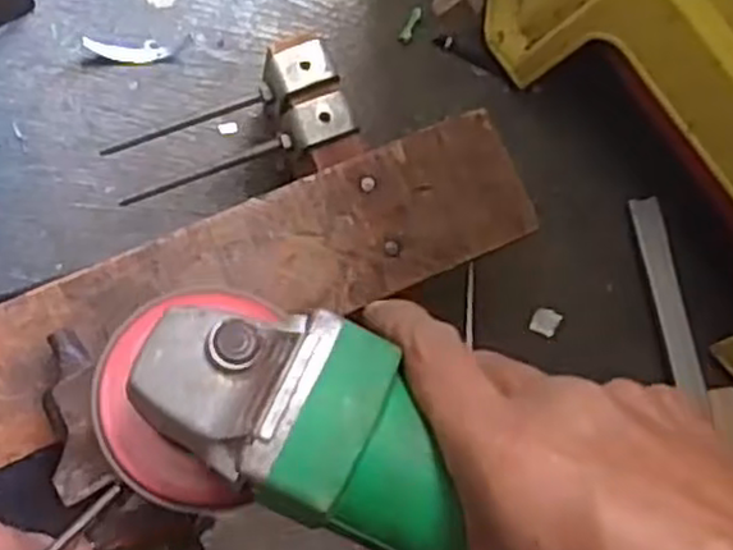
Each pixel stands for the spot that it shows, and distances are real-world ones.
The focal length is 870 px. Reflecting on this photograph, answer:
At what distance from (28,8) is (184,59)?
107 millimetres

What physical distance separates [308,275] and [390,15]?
0.807 ft

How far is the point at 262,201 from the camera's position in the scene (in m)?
0.479

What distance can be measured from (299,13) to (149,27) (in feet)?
0.348

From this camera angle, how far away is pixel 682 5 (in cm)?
47.5

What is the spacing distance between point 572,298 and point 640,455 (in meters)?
0.376

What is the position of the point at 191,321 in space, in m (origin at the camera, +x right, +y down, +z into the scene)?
(-0.063, 0.017, 0.306)

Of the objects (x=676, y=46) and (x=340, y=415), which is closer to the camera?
(x=340, y=415)

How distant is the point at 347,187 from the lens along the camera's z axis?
19.21 inches

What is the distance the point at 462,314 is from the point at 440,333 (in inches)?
12.64

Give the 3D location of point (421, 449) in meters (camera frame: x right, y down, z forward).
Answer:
(0.017, 0.056, 0.276)

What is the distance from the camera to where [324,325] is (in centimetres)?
28.3

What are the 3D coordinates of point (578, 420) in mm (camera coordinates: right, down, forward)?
(63, 44, 262)

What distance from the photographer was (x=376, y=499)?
0.275 metres

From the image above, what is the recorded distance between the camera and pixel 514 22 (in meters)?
0.614

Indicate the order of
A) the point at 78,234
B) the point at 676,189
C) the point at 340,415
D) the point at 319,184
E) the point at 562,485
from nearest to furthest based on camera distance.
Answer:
the point at 562,485, the point at 340,415, the point at 319,184, the point at 78,234, the point at 676,189

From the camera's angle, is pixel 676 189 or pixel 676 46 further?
pixel 676 189

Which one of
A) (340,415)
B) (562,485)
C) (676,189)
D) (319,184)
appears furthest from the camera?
(676,189)

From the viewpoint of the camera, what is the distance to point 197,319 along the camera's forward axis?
0.307 meters

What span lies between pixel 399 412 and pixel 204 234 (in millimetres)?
227

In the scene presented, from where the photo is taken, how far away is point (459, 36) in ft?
2.080

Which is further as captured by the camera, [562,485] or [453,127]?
[453,127]

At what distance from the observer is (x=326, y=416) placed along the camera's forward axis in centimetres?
27.2
